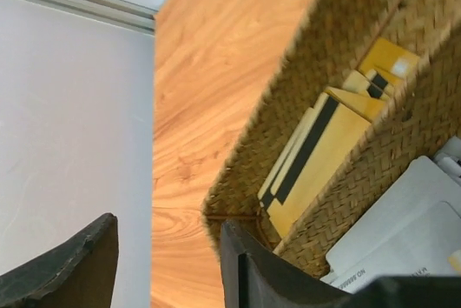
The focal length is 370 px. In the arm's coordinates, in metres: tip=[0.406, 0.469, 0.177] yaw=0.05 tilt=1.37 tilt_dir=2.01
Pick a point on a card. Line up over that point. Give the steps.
Card: pixel (436, 247)
Where the gripper would land: (380, 236)
Offset right in the image ≈ 0.029 m
Offset up in the image ≈ -0.007 m
Image right, in the arm's axes = (cos(yaw), sin(yaw)) = (cos(0.05), sin(0.05)) = (0.999, 0.050)
Image up, in the arm's axes = (-sin(yaw), cos(yaw)) = (-0.050, 0.999)
Move = offset right * image right + offset up * image up = 0.029 * (0.999, 0.050) + (-0.007) * (-0.050, 0.999) = (0.029, -0.006) m
Target = tip + move = (0.406, 0.469) + (0.029, -0.006) = (0.435, 0.463) m
Length of the move = sqrt(0.029^2 + (-0.006)^2) = 0.030 m
Lined up already (within 0.02 m)? 0.030 >= 0.02, so no
